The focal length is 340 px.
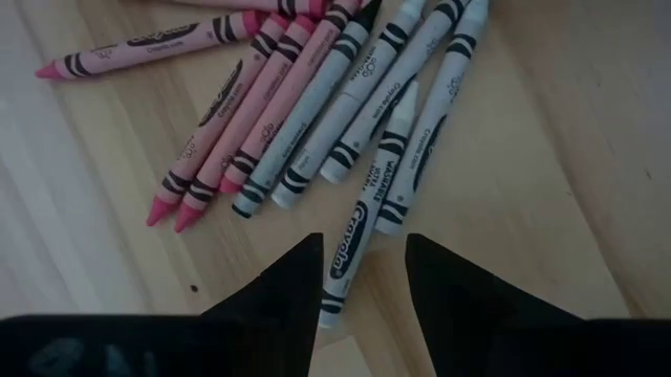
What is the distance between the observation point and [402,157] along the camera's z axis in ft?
0.39

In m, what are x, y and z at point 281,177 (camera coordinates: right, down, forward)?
(-0.021, -0.005, 0.128)

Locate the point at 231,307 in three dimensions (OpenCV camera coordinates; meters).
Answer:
(-0.019, 0.021, 0.061)

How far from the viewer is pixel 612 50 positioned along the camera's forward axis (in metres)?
0.11

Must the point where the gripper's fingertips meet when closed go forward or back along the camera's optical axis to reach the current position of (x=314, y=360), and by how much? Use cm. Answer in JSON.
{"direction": "forward", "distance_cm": 1.9}

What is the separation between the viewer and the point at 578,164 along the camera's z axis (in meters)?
0.12

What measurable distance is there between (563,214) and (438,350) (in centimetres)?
7.2

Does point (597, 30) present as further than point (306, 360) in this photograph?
Yes

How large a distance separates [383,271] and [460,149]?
0.05 metres

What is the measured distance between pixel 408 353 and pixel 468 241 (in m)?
0.05

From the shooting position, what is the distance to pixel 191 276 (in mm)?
133

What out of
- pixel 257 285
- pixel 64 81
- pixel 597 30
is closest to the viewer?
pixel 257 285

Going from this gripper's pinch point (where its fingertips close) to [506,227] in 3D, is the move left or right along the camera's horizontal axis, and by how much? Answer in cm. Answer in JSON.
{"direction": "right", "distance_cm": 5.0}

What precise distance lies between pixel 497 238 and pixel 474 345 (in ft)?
0.21

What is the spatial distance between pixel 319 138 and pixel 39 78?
0.12 metres

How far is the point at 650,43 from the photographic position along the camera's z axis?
0.11m

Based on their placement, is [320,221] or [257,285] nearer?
[257,285]

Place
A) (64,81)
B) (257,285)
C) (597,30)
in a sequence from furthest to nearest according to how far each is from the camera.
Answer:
1. (64,81)
2. (597,30)
3. (257,285)

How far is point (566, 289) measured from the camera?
118mm

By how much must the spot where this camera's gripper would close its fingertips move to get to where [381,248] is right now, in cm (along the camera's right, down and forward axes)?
(0.6, 0.2, 1.5)

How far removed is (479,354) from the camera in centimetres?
6.4

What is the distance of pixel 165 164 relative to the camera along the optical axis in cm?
13.3

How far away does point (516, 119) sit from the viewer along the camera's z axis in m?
0.12

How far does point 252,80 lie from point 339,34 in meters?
0.04

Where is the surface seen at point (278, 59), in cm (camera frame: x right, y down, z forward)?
(-2.1, -4.8, 12.2)

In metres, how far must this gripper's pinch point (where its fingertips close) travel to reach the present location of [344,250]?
0.01

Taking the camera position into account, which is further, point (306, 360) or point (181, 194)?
point (181, 194)
